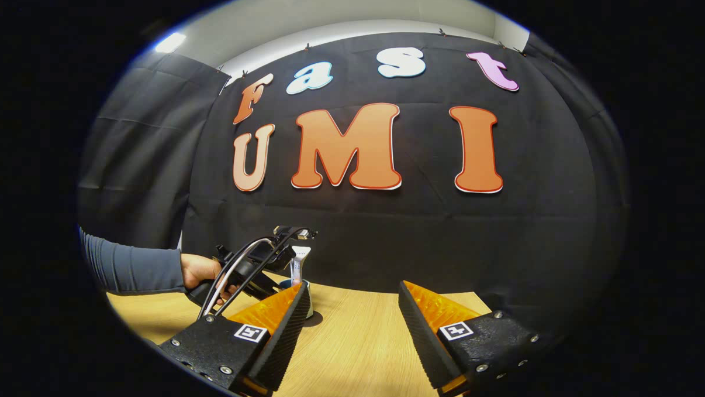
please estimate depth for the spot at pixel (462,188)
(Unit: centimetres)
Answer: 42.9 cm
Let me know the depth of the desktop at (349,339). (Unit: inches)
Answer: 10.9 in
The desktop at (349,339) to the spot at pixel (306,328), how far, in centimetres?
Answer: 10.2 cm
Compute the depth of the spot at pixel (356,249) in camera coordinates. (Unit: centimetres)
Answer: 53.5 cm
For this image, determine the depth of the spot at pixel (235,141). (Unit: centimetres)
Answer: 74.7 cm
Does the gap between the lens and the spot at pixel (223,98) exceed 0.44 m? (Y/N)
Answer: Y
